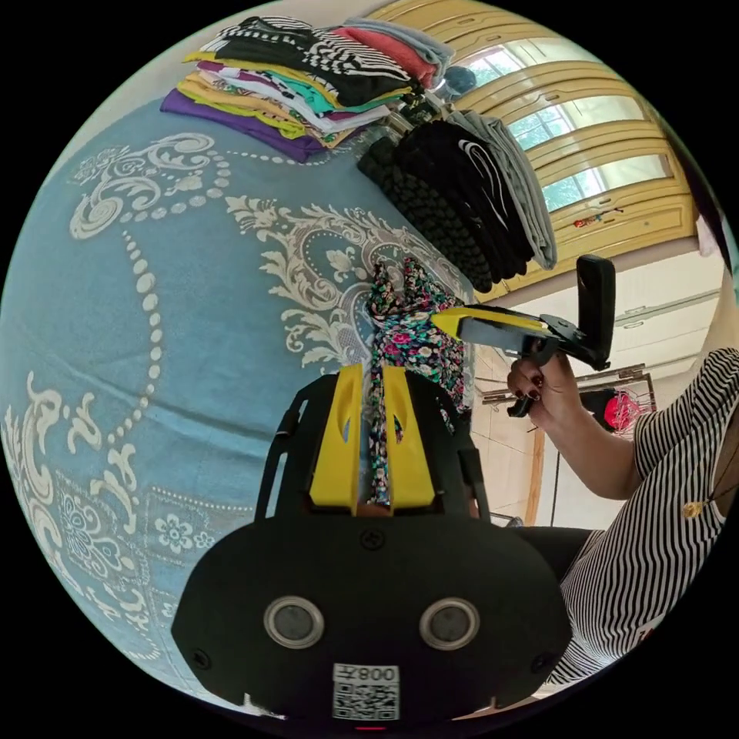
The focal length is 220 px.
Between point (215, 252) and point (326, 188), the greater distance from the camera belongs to point (326, 188).
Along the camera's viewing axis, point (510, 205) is 30.1 cm out.
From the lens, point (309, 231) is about 22.9 cm away.
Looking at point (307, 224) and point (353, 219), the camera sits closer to point (307, 224).
